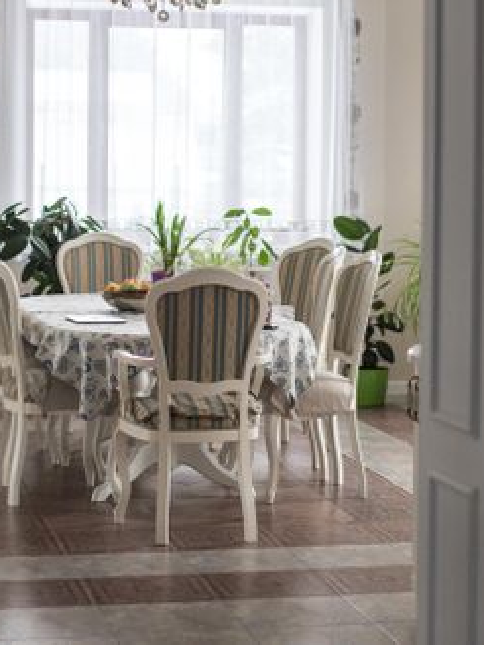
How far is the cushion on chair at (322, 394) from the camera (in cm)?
667.6
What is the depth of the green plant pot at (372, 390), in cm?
933.6
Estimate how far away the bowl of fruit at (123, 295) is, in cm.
689.5
